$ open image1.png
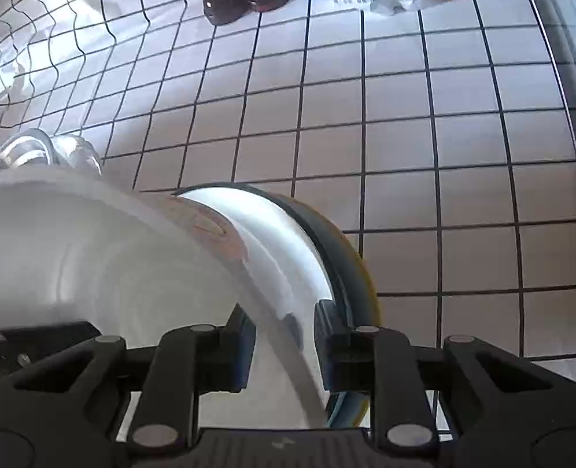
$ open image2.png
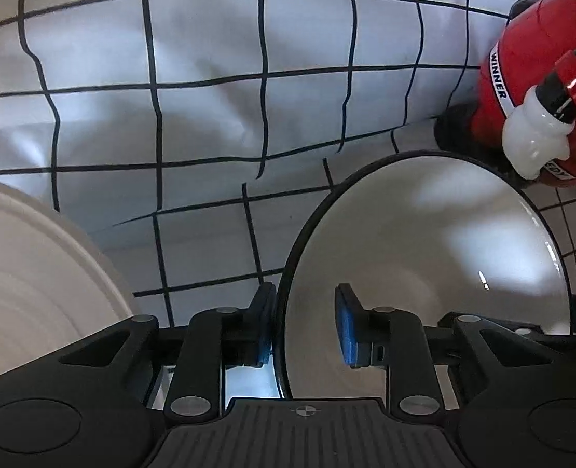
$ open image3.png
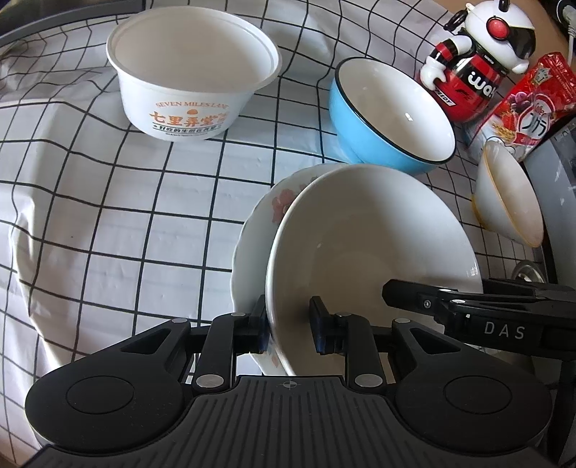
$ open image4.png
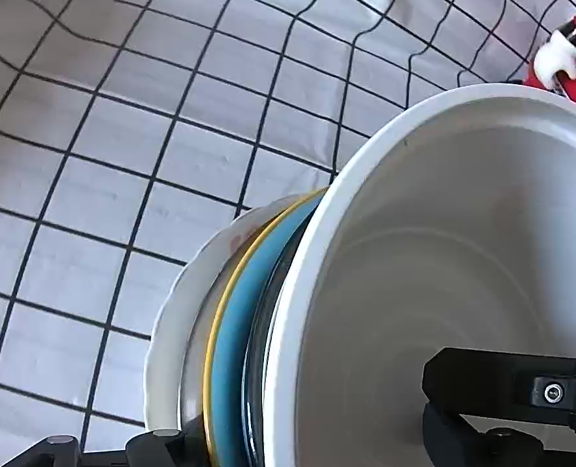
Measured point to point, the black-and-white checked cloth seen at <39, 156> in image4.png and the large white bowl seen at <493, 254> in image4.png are 21.1 centimeters apart.
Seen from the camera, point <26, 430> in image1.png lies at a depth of 5.0 centimeters.
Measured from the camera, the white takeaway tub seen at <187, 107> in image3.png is 16.1 centimeters away.
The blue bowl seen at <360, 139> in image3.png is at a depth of 20.5 centimeters.
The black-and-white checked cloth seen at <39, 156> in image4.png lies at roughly 22.2 centimeters from the camera.
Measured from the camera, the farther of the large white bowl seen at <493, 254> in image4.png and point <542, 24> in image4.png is point <542, 24> in image4.png.
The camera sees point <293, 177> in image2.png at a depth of 19.0 centimeters.
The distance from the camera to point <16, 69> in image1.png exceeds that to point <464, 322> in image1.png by 25.3 centimeters.
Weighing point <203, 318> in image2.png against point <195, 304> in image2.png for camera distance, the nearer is point <203, 318> in image2.png.
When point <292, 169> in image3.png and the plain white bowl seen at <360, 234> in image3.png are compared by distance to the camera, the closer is the plain white bowl seen at <360, 234> in image3.png.
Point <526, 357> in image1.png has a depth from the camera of 20.0 centimeters.
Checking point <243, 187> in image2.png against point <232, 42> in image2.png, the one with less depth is point <232, 42> in image2.png.
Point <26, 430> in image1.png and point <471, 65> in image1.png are 31.2 centimeters apart.
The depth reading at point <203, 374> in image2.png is 7.4 centimeters.
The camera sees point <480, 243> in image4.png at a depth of 13.9 centimeters.
